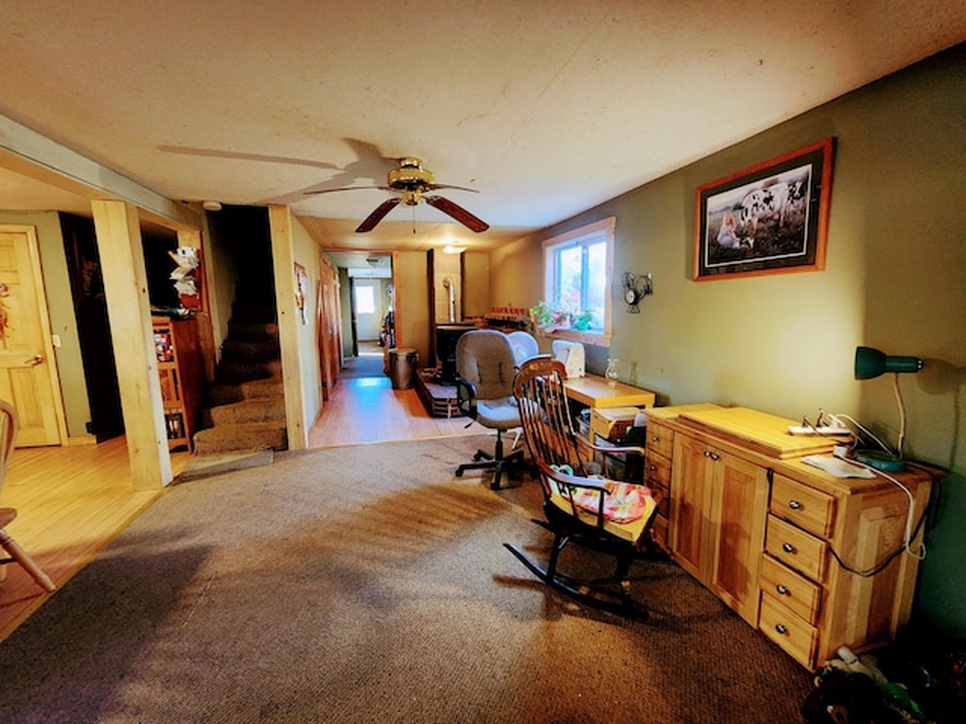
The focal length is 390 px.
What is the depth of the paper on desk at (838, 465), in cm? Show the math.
Edges: (804, 457), (873, 478)
Actual size ≈ 27.2 cm
Apparent size = √((873 - 804)² + (478 - 457)²) = 72 px
Distance = focal length × actual size / apparent size = 390 × 27.2 / 72 = 147.3 cm
